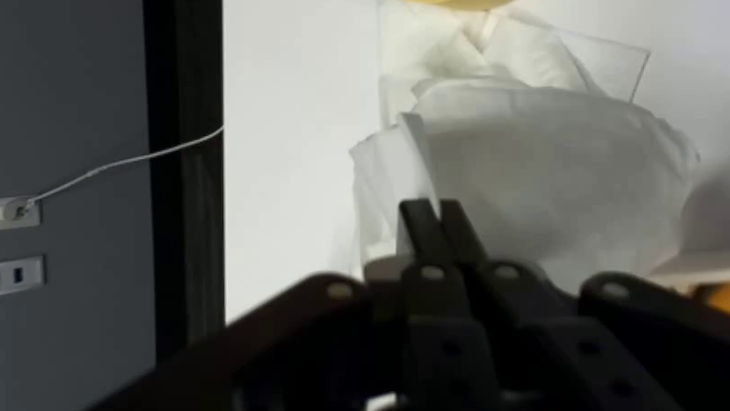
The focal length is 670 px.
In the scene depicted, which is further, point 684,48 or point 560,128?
point 684,48

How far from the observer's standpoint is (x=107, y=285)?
61.64 inches

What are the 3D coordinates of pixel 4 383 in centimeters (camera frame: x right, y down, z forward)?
(-77.8, 38.5, 139.9)

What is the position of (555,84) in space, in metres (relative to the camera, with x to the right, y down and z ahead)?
(0.094, -0.060, 0.338)

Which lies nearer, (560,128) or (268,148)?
(560,128)

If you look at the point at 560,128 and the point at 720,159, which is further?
the point at 720,159

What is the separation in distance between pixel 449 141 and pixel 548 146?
25 mm

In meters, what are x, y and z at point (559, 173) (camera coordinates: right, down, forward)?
(0.050, -0.008, 0.177)

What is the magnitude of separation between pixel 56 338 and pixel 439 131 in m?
1.525

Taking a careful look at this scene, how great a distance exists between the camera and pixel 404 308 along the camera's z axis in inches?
4.68

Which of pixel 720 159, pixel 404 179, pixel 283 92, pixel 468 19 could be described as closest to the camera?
pixel 404 179

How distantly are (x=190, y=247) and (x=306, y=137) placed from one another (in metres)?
1.337

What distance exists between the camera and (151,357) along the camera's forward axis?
1.690 m

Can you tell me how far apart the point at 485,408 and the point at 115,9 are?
1646mm

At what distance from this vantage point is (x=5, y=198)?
1.364 meters

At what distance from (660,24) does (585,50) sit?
0.034 meters

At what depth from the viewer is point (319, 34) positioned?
1.414 ft

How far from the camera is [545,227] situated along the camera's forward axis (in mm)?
177

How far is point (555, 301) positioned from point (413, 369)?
39mm

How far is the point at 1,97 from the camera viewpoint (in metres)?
1.340

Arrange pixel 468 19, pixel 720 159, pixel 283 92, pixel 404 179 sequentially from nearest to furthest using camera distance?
1. pixel 404 179
2. pixel 720 159
3. pixel 468 19
4. pixel 283 92

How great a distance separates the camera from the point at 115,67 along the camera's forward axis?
153.7 cm

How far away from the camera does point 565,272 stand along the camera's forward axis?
178 millimetres
